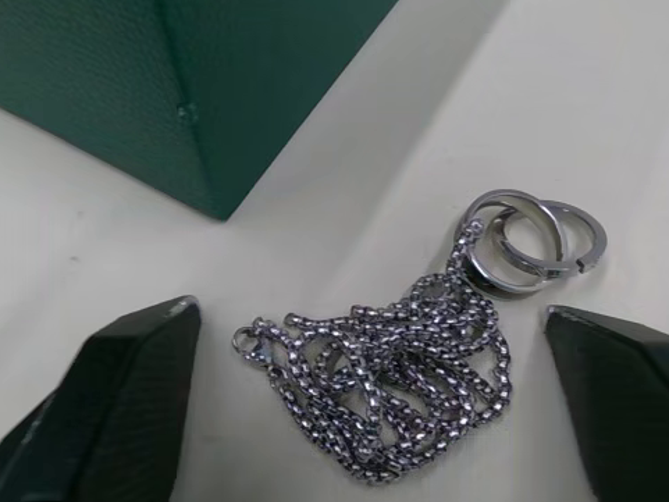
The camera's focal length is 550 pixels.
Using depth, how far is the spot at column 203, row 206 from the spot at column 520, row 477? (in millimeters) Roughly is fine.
My estimate is 76 mm.
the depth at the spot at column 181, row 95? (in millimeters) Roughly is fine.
It's about 79 mm away.
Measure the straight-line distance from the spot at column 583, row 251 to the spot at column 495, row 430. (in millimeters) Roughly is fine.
It's about 42 mm.
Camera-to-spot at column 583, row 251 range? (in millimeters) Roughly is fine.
Close to 110 mm.
